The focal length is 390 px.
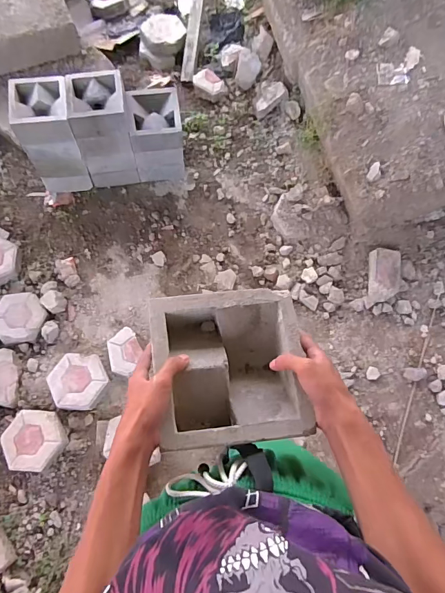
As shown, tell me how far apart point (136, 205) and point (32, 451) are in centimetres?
105.2

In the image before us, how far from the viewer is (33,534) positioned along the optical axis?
1184mm

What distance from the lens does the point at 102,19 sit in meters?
2.04

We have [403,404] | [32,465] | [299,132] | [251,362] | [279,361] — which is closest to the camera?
[279,361]

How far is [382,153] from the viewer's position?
4.962 feet

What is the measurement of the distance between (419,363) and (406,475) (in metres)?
0.41

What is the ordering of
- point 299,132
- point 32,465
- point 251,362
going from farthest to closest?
1. point 299,132
2. point 32,465
3. point 251,362

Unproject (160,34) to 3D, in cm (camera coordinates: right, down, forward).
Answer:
(-27.9, -115.9, 183.0)

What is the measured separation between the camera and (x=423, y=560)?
0.37m

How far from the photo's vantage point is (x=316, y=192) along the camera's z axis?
1643 millimetres

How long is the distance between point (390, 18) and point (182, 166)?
3.011 feet

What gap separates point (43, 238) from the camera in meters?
1.63

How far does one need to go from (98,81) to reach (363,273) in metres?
1.24

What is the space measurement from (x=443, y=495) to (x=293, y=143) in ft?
4.86

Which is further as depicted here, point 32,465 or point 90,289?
point 90,289

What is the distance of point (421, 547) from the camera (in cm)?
37.7

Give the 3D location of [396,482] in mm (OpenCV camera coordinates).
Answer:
(188, 201, 417)

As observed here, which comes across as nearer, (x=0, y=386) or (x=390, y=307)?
(x=0, y=386)

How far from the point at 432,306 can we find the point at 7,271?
5.552ft

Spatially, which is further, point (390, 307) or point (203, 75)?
point (203, 75)

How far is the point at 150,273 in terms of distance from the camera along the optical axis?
1.62 m

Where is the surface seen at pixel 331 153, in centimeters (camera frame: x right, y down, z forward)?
(42.2, -55.0, 158.4)

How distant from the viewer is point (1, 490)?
1242 millimetres
